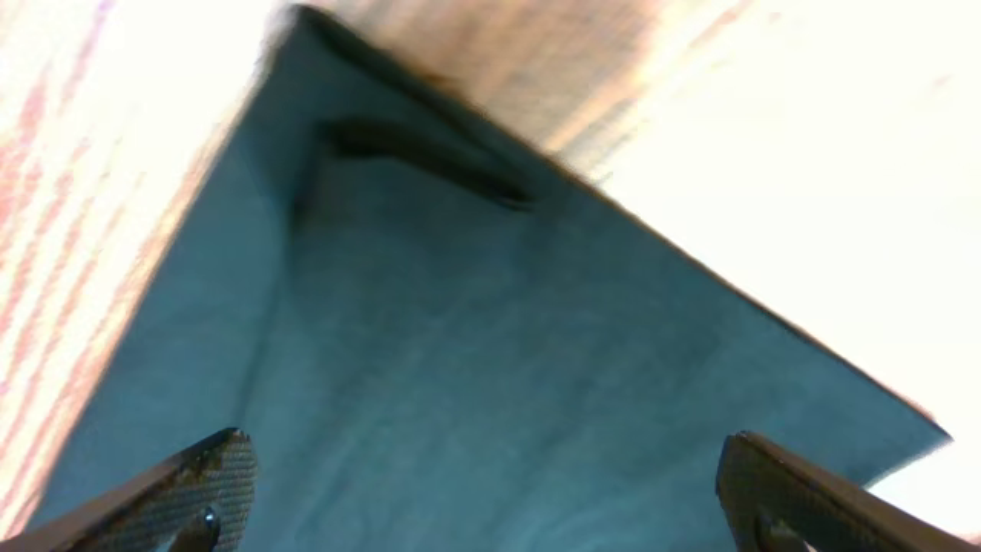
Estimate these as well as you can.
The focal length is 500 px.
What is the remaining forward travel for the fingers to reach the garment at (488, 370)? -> 9.9 centimetres.
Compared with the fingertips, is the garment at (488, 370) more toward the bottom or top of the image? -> Top.
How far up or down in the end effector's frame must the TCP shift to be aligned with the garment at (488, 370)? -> Down by 5.1 centimetres.
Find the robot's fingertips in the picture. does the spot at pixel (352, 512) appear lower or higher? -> Lower.
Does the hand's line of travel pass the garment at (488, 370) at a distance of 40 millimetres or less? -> No.
